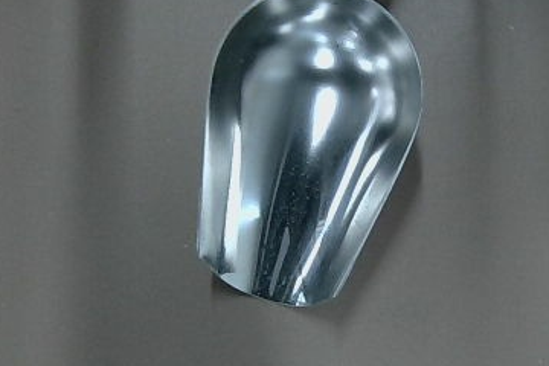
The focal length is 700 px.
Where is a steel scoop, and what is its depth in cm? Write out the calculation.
Location: (313, 113)
Endpoints: (216, 66), (420, 100)
Span in pixels = sqrt((420 - 216)^2 + (100 - 66)^2) = 207 px
Real span: about 9.4 cm
Distance from the camera = focal length * real span / span in pixels = 700 * 9.4 / 207 = 31.8 cm
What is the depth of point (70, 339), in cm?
34.6
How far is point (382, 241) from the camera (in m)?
0.353
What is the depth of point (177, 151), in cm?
35.6
